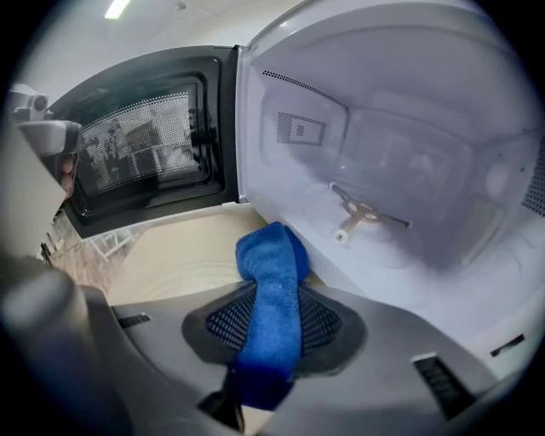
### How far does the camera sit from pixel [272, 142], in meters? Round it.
0.21 m, roughly.

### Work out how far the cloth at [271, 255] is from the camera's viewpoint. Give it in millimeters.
I'd say 108 mm.

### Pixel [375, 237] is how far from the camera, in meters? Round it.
I'd estimate 0.14 m.

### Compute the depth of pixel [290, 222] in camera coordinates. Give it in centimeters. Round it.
14 cm or so.

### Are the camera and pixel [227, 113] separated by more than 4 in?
Yes

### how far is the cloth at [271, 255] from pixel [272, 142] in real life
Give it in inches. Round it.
Looks like 8 in.

